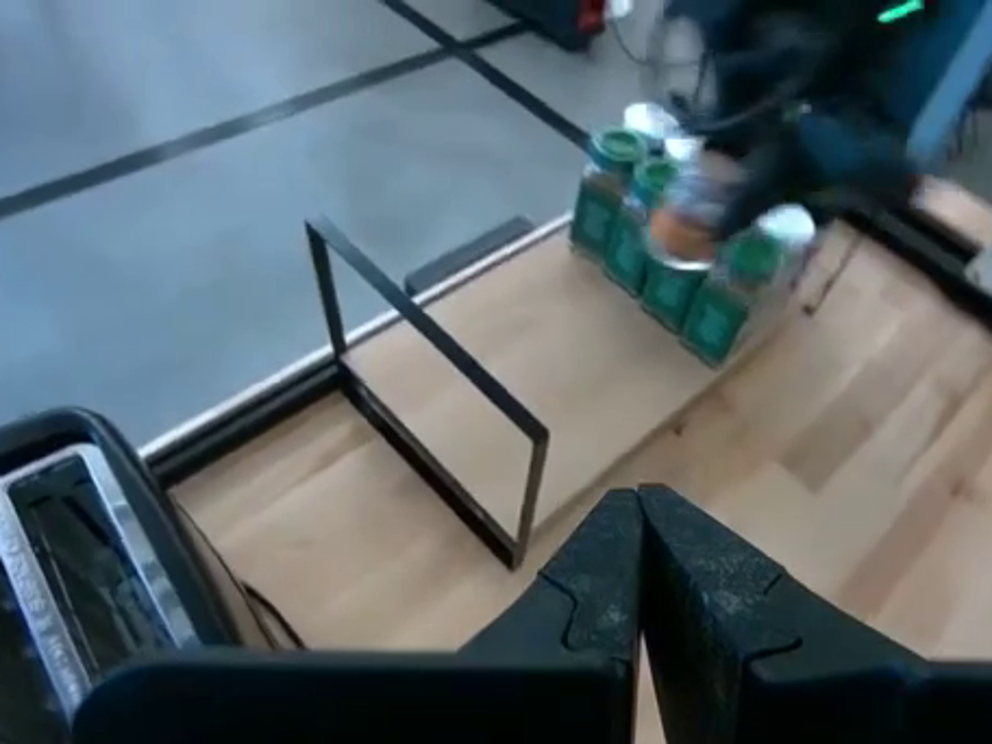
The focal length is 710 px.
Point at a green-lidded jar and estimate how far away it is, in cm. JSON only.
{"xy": [614, 149], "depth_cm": 54.8}
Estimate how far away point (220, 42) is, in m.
2.181
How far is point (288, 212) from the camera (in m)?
1.786
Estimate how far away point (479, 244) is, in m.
1.075
